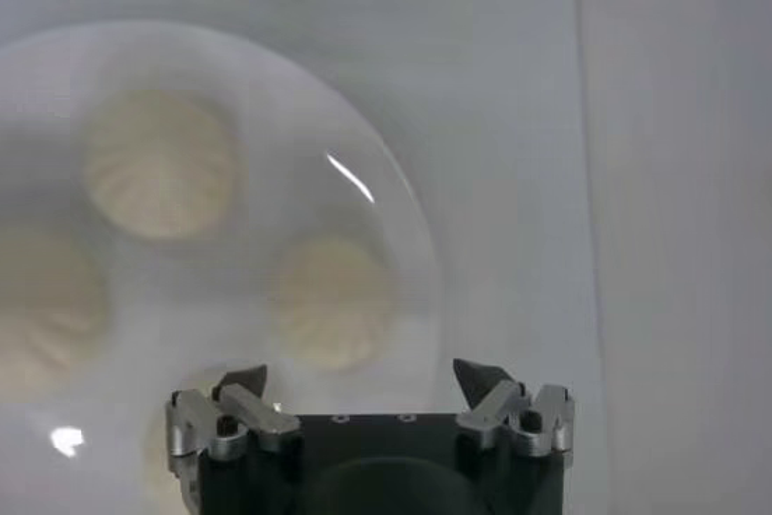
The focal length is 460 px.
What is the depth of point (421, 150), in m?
0.340
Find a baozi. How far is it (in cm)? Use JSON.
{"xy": [332, 302], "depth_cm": 30.1}
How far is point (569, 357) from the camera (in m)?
0.399
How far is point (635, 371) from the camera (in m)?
0.415
